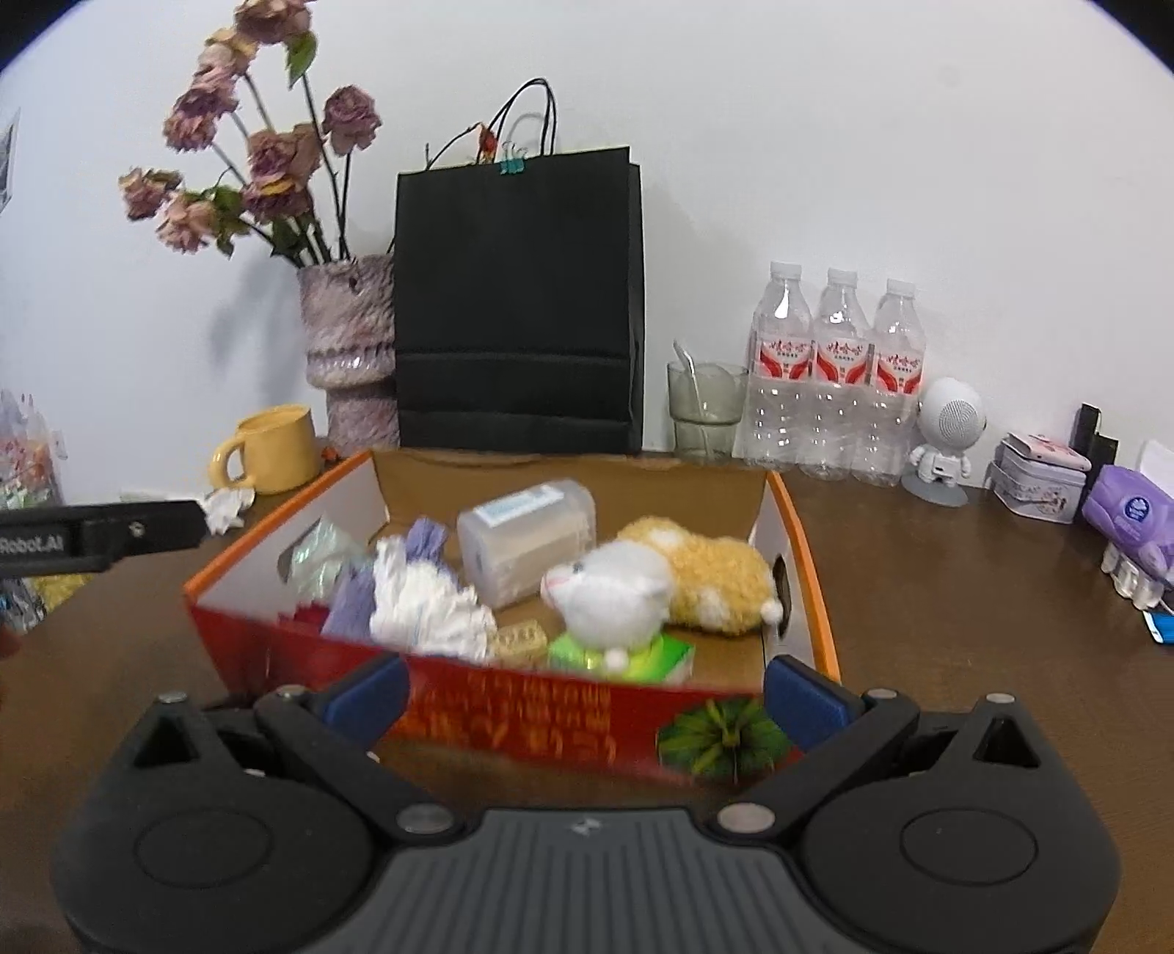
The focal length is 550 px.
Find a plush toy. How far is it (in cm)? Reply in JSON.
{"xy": [723, 591], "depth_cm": 29.7}
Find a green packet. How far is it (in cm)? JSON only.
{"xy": [666, 664], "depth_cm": 27.6}
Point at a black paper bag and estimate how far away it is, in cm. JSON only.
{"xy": [519, 276], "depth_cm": 47.5}
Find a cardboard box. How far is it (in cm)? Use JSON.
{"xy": [548, 717], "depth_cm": 21.5}
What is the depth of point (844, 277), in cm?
46.8
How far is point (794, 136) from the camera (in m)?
0.43
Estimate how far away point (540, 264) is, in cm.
46.5
